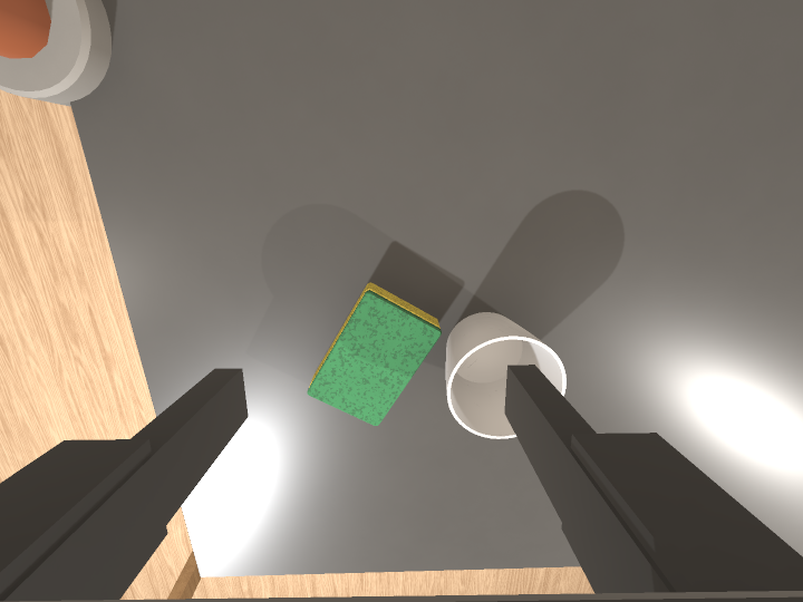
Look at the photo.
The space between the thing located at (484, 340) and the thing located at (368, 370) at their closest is 1.1 centimeters.
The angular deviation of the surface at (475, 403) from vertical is 8°.
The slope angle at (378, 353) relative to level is 0°.
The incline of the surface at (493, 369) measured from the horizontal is 0°.
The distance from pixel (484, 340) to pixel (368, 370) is 9.9 centimeters.
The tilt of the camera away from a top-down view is 20°.
